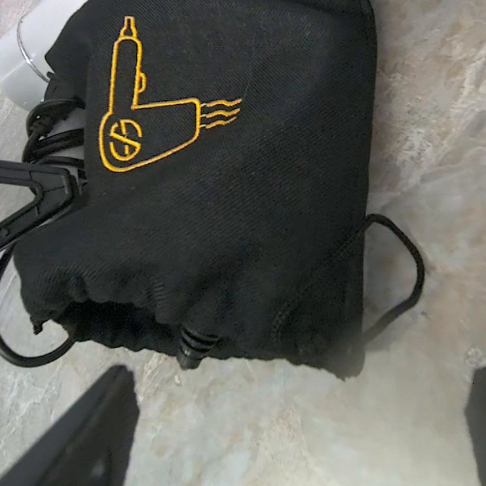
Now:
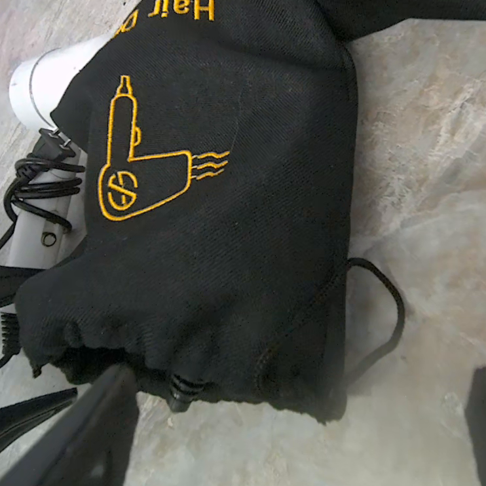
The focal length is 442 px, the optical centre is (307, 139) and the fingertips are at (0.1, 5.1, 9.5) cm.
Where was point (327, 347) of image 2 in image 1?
[346, 303]
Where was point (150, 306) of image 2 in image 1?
[161, 258]
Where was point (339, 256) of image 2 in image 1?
[359, 210]
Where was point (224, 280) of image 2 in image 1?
[241, 232]
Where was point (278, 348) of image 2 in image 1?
[296, 304]
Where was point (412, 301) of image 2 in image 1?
[434, 257]
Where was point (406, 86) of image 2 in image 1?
[426, 35]
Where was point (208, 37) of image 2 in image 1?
out of view
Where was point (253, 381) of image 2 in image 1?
[271, 336]
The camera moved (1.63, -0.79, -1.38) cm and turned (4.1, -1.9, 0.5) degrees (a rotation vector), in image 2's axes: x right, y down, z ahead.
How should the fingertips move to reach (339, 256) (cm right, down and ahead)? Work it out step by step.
In image 1: (359, 210)
Lens distortion: small
Corrected for the turn = (359, 210) rotated by (-4.1, 1.9, -0.5) degrees = (376, 243)
Shift in x = 376 - 339 = 37 px
Pixels from centre = 376 - 307 = 69 px
Depth = (focal length × move right - pixels from centre × move ahead) / shift = (442 × 1.63 - 69 × (-1.38)) / 37 = (720.46 - (-95.22)) / 37 = 815.68 / 37 = 22.0 cm
Right of the camera ≈ 1.6 cm
Down from the camera ≈ 5.5 cm
Offset = (right, down, depth) - fingertips = (1.6, 5.5, 22.0) - (0.1, 5.1, 9.5) = (1.5, 0.4, 12.5) cm
Is that point where the fingertips would close? no
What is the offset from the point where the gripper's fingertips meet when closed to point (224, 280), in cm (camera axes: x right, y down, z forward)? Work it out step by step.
In image 1: (241, 232)
Lens distortion: small
Corrected for the turn = (241, 232) rotated by (-4.1, 1.9, -0.5) degrees = (256, 266)
Shift in x = 256 - 224 = 32 px
Pixels from centre = 256 - 307 = -51 px
Depth = (focal length × move right - pixels from centre × move ahead) / shift = (442 × 1.63 - (-51) × (-1.38)) / 32 = (720.46 - 70.38) / 32 = 650.08 / 32 = 20.3 cm
Right of the camera ≈ -3.8 cm
Down from the camera ≈ 6.0 cm
Offset = (right, down, depth) - fingertips = (-3.8, 6.0, 20.3) - (0.1, 5.1, 9.5) = (-3.9, 0.9, 10.8) cm
Is that point where the fingertips would close? no
